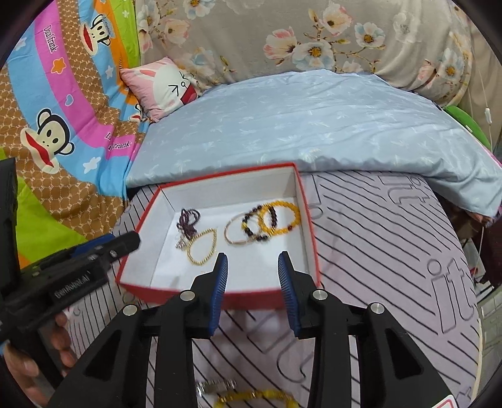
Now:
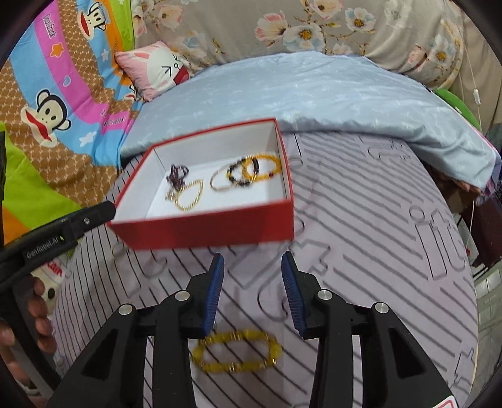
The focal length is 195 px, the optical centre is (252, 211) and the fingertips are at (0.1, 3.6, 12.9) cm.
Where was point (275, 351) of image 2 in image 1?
[292, 407]
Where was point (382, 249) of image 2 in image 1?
[398, 309]
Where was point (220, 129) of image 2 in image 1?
[234, 173]
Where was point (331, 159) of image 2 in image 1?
[352, 207]
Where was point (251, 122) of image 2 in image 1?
[268, 167]
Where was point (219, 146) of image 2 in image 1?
[233, 189]
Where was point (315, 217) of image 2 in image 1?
[336, 280]
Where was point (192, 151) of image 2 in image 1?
[203, 194]
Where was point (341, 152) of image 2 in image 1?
[362, 197]
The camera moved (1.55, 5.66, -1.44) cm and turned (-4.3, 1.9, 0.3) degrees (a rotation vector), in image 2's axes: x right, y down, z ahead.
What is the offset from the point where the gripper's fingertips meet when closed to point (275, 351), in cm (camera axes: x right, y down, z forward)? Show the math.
Same point in image 1: (292, 407)
Lens distortion: too large to triangulate
Estimated depth ≈ 14.3 cm
Right of the camera ≈ 2.1 cm
Down from the camera ≈ 12.7 cm
Offset = (right, down, depth) - fingertips = (2.1, 12.7, 14.3) - (0.1, 3.6, 12.9) = (2.0, 9.1, 1.4) cm
Would the fingertips close on that exact spot? no
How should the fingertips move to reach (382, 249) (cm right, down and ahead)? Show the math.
Same point in image 1: (398, 309)
Lens distortion: too large to triangulate
Estimated depth ≈ 18.0 cm
Right of the camera ≈ 14.6 cm
Down from the camera ≈ 4.2 cm
Offset = (right, down, depth) - fingertips = (14.6, 4.2, 18.0) - (0.1, 3.6, 12.9) = (14.5, 0.6, 5.1) cm
Would the fingertips close on that exact spot? no
